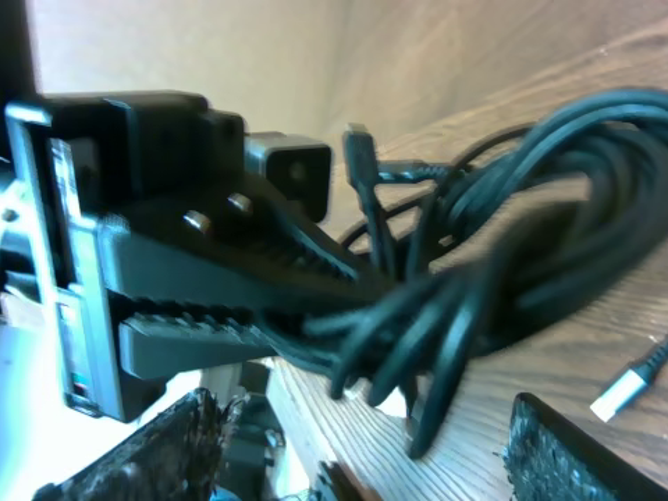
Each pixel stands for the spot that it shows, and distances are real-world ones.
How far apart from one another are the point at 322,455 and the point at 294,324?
47.0 cm

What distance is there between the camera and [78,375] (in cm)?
14.6

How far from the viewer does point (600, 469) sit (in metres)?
0.06

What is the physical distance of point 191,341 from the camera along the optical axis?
13.0 centimetres

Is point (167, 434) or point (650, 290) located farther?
point (650, 290)

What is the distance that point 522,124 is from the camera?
1.013ft

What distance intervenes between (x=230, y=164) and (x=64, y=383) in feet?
0.29

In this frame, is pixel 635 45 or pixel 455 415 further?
pixel 455 415

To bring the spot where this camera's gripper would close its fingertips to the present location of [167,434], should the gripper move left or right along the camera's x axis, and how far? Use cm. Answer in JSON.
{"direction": "left", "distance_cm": 3.4}

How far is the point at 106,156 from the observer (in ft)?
0.43

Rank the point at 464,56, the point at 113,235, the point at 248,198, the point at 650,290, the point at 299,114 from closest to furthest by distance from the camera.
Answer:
the point at 113,235 < the point at 248,198 < the point at 650,290 < the point at 464,56 < the point at 299,114

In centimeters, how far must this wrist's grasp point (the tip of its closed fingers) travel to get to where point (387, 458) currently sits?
33.6

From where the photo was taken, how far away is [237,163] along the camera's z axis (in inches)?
6.52

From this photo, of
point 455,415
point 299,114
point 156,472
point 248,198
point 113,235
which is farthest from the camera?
point 299,114

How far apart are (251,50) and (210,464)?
0.88 metres

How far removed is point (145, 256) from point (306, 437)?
21.59 inches

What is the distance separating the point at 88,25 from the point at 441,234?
32.68 inches

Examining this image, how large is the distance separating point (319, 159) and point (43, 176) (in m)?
0.12

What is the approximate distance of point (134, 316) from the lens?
0.442 ft

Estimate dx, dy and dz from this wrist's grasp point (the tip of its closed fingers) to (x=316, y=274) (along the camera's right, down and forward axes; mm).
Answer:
(-13, -27, 36)

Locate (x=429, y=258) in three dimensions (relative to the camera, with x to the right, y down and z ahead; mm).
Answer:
(32, 3, 150)

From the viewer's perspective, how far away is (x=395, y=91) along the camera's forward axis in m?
0.56

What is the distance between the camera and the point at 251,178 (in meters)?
0.16

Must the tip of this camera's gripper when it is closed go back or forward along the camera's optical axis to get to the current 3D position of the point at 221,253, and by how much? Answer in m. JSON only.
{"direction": "forward", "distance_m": 0.030}

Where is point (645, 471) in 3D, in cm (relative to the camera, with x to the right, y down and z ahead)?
(13.4, 9.5, 18.2)

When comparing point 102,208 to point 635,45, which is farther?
point 635,45

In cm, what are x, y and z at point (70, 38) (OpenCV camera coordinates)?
(-42.1, -34.1, 75.4)
